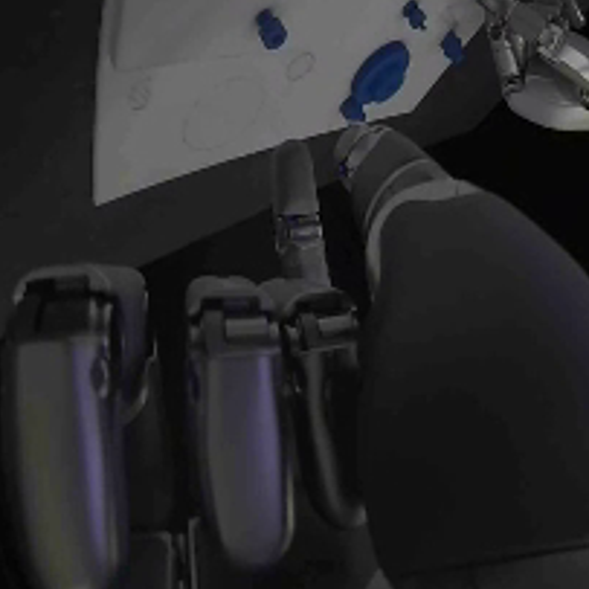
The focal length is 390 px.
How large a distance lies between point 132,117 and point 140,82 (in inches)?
0.95

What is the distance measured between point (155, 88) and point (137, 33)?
2.06 inches

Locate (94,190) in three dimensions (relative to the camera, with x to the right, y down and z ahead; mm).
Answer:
(-138, -53, 249)

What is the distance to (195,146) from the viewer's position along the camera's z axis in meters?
0.275

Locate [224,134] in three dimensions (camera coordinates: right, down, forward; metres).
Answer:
(-0.054, -0.093, 0.281)

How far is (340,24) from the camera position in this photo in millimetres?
232

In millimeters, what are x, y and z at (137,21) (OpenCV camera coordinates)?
(-73, -91, 149)

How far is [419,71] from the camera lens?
14.94 inches

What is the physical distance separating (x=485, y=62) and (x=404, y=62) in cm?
27.0

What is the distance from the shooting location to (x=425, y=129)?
1.901 ft

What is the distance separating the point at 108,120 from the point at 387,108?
318 mm

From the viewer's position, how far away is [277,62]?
0.798 ft

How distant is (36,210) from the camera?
23.1cm

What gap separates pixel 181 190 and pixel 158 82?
4.75 inches

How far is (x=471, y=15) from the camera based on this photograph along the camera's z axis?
321 mm

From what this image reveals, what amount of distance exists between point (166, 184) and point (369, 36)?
0.611ft

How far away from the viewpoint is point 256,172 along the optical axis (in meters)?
0.379

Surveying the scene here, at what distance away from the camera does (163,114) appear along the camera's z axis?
22.7 cm
